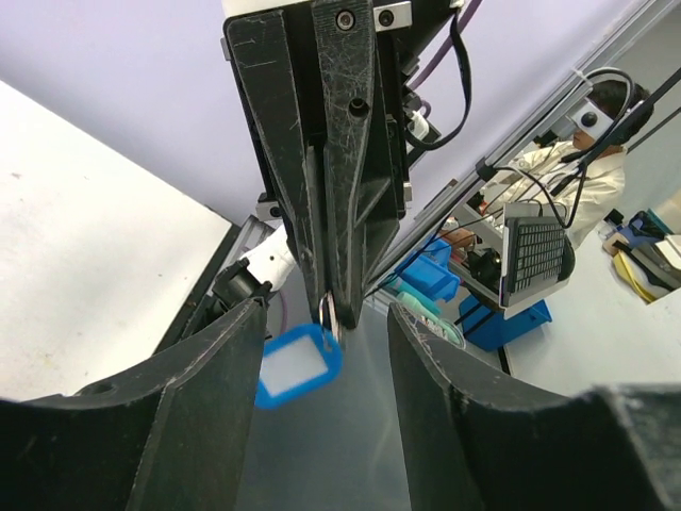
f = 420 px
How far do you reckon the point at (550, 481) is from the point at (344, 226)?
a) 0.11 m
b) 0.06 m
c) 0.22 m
a
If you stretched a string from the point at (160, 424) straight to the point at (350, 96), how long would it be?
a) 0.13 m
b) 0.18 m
a
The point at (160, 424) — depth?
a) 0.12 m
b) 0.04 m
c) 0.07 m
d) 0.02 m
c
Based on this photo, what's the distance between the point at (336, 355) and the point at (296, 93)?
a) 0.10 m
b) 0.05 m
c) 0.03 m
a
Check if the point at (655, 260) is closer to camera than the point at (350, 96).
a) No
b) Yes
a
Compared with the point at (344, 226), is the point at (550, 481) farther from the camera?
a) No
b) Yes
a
